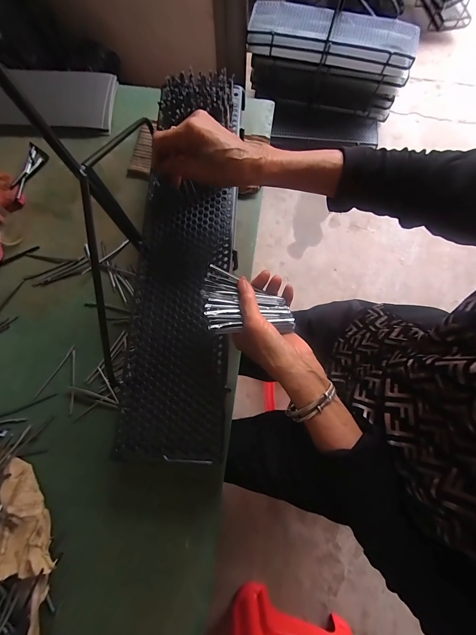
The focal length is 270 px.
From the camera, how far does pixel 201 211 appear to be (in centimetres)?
41.6

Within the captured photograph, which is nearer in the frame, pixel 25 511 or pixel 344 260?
pixel 25 511

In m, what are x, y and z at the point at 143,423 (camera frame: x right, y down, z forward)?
(-0.125, 0.140, 0.352)

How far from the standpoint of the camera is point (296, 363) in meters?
0.287

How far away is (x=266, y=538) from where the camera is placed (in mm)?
894

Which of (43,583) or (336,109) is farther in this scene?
(336,109)

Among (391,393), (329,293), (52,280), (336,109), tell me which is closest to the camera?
(391,393)

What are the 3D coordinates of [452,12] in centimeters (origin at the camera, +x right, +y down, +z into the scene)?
(109.7, -155.7, 136.5)

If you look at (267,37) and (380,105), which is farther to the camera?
(380,105)

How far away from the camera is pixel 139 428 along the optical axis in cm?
35.1

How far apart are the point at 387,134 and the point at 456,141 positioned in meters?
0.453

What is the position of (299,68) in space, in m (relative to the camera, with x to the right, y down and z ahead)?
(0.250, -1.014, 1.088)

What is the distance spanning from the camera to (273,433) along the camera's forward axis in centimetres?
63.9

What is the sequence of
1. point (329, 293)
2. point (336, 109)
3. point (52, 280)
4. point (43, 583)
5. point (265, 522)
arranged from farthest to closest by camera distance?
point (336, 109) → point (329, 293) → point (265, 522) → point (52, 280) → point (43, 583)

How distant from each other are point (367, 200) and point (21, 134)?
2.236 feet

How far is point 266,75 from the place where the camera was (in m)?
1.151

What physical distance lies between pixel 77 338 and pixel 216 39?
1.396m

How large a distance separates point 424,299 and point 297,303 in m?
0.528

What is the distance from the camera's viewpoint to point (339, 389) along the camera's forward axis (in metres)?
0.411

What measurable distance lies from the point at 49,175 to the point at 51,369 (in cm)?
38.3

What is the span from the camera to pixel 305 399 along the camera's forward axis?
282mm

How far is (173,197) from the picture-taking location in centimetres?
40.2

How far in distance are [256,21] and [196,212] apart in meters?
1.184
